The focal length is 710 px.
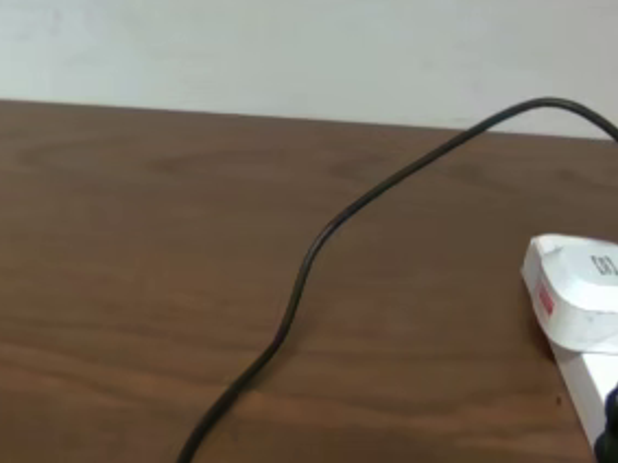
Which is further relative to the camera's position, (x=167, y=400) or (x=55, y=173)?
(x=55, y=173)

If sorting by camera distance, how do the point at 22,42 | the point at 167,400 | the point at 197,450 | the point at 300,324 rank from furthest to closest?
the point at 22,42 > the point at 300,324 > the point at 167,400 > the point at 197,450

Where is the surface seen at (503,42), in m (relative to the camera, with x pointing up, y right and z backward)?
(0.152, 0.155, -0.589)

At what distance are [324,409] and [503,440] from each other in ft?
0.262

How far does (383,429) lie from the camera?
0.324m

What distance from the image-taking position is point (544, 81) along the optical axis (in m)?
0.604

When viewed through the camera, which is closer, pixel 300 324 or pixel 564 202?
pixel 300 324

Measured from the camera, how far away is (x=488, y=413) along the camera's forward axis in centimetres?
33.8

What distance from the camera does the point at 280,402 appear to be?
0.333 meters

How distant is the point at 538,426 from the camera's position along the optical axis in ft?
1.096

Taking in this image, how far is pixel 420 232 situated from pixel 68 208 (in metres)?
0.235

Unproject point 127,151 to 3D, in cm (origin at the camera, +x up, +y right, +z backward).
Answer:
(6.3, -14.4, -54.9)

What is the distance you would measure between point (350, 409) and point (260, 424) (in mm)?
43

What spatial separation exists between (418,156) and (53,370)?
34.1 cm

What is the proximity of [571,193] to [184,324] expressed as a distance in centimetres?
31.1

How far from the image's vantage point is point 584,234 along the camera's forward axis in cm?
48.4

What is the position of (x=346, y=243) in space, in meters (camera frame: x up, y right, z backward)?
(-0.008, 0.022, -0.457)

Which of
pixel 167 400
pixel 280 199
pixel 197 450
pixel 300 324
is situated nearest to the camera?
pixel 197 450

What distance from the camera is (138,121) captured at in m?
0.599

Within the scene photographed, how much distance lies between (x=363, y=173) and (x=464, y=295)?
6.10 inches

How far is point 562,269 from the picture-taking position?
34.5 centimetres

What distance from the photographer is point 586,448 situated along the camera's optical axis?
325 mm

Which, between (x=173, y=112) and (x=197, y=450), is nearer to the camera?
(x=197, y=450)
